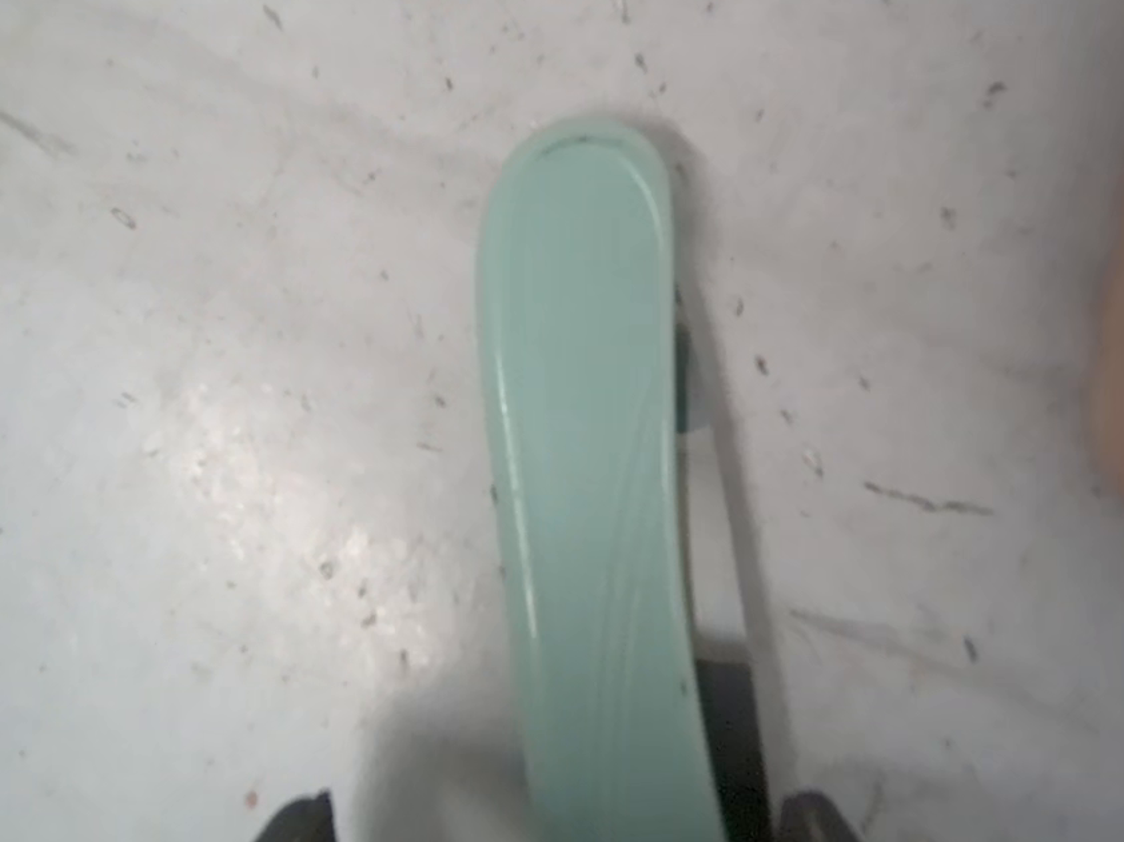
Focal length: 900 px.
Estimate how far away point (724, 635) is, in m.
0.10
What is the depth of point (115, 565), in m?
0.11
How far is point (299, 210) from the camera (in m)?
0.11
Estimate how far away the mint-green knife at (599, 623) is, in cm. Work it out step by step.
Actual size: about 1.8 cm
Edges: (511, 634), (687, 613)
Size in the image = sqrt((687 - 511)^2 + (634 - 613)^2) = 177 px
Depth = focal length * actual size / size in the image = 900 * 1.8 / 177 = 9.2 cm
